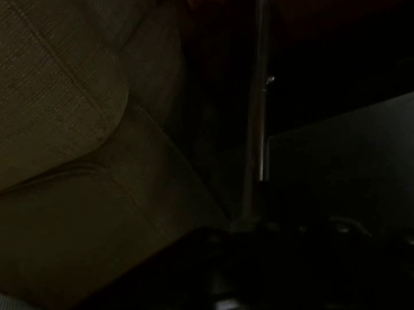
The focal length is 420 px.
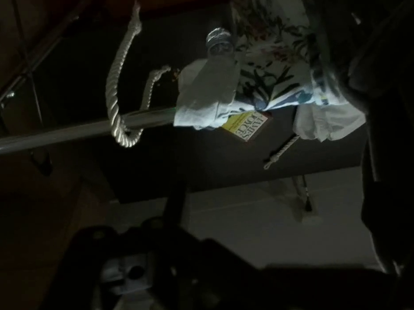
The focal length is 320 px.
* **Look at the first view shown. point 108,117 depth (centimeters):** 50.5
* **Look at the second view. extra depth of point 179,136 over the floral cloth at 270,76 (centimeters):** 53.4
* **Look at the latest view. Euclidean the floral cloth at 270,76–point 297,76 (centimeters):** 3.2
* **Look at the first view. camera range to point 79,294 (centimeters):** 75.9
